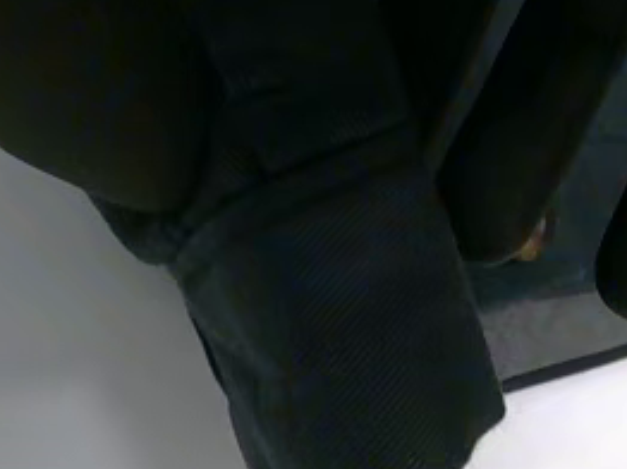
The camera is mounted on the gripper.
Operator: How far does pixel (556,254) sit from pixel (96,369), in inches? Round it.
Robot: 4
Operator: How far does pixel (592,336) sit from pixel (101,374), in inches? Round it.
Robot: 5
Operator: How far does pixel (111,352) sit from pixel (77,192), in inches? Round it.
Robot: 1
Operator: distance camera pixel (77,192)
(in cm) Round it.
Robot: 17
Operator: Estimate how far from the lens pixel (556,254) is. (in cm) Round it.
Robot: 22
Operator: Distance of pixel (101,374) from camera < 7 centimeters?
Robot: No.
